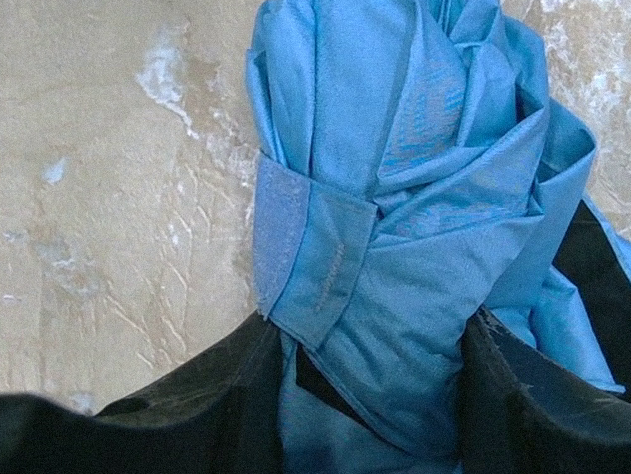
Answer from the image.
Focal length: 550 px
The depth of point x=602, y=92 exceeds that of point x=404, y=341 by 4 cm.
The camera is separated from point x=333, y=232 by 11 cm.
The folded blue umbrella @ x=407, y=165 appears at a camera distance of 10 cm.
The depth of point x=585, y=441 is 6 cm.
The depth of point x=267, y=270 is 12 cm.
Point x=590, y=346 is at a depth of 13 cm.
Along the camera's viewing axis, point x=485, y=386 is 10 cm out.
